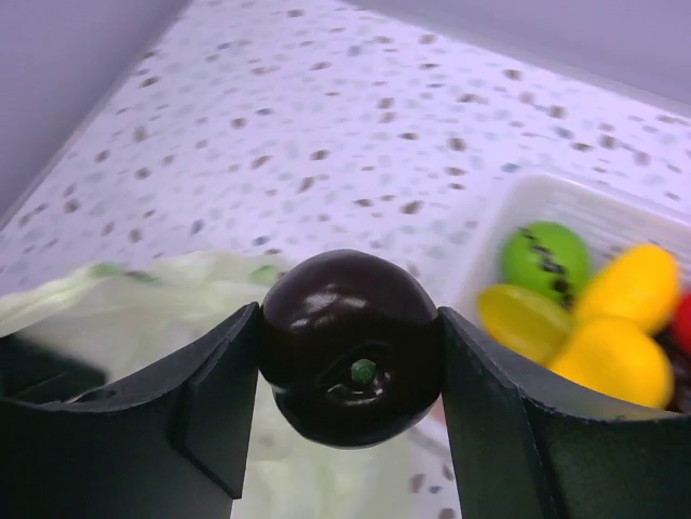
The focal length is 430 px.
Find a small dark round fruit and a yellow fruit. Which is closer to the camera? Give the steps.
Small dark round fruit: at (351, 351), depth ≈ 12.3 cm
Yellow fruit: at (608, 357), depth ≈ 30.1 cm
Comparison: 12.3 < 30.1
Closer: small dark round fruit
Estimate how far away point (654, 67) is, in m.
0.501
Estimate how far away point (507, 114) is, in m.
0.533
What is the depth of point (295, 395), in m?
0.126
